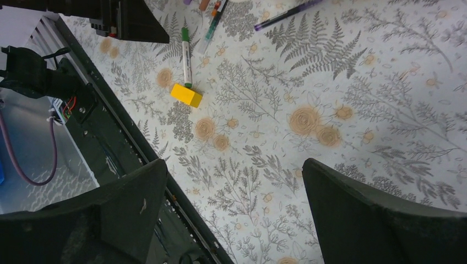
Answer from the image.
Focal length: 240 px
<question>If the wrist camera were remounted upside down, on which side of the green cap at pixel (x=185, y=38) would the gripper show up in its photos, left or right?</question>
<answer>Left</answer>
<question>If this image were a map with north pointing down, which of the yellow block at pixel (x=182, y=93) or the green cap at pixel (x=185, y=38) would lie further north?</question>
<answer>The yellow block</answer>
